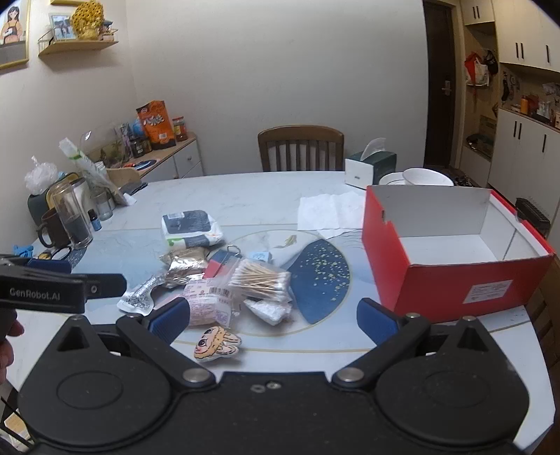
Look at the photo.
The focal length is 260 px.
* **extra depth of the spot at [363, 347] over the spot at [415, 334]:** 213 mm.
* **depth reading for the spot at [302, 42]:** 1015 mm.
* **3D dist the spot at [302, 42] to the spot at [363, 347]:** 1320 mm.
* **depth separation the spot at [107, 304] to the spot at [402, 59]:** 601 mm.
